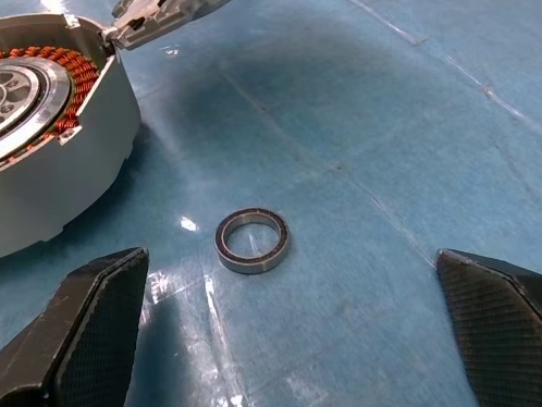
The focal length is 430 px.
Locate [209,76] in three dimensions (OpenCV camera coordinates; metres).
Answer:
(-0.025, -0.051, 0.173)

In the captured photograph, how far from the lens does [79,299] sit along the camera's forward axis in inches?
2.70

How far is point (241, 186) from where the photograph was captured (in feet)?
0.431

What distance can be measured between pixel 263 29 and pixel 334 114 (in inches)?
2.69

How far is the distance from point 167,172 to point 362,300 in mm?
74

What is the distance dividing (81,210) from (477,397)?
10.3 cm

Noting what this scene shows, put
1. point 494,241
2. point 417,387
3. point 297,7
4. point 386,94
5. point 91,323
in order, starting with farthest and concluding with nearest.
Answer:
1. point 297,7
2. point 386,94
3. point 494,241
4. point 417,387
5. point 91,323

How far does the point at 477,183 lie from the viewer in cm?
12.5

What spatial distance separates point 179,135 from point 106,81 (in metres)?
0.037

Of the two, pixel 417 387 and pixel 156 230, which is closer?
pixel 417 387

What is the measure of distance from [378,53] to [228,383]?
0.137m

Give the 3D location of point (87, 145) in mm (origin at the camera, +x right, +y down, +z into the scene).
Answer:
(-47, -15, 109)

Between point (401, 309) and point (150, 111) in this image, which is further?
point (150, 111)

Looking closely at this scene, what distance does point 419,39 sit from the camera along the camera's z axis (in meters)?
0.175

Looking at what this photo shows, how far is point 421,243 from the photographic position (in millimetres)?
113

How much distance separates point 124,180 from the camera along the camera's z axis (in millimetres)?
139

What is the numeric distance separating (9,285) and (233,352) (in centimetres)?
6.7

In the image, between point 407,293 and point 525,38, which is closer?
point 407,293

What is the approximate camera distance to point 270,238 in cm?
11.7

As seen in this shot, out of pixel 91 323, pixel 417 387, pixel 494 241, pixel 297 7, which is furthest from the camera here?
pixel 297 7

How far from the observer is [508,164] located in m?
0.129

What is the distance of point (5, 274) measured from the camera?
11.6 centimetres

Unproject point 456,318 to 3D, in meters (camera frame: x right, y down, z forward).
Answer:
(0.040, 0.025, 0.094)
